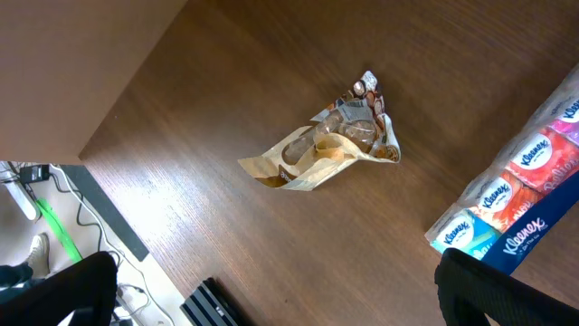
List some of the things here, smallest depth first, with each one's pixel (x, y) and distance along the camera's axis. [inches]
- Kleenex tissue pack: [503, 213]; 11.4 in
- crumpled snack wrapper: [357, 126]; 13.7 in
- green strap: [57, 227]; 72.8 in
- black power adapter: [36, 173]; 75.6 in
- white power strip: [18, 193]; 76.7 in

